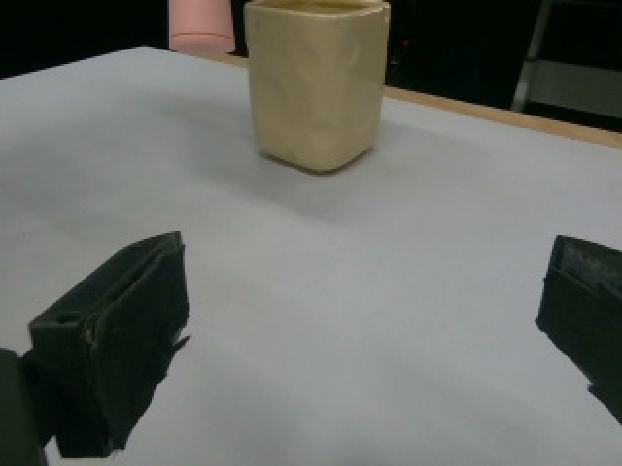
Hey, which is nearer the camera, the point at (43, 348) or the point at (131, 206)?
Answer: the point at (43, 348)
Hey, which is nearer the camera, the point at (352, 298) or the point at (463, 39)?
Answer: the point at (352, 298)
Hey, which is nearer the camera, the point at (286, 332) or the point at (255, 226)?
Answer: the point at (286, 332)
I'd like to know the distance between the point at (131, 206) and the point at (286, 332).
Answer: 0.154 m
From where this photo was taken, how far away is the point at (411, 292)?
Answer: 0.219 m
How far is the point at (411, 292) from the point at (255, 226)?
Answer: 0.106 m
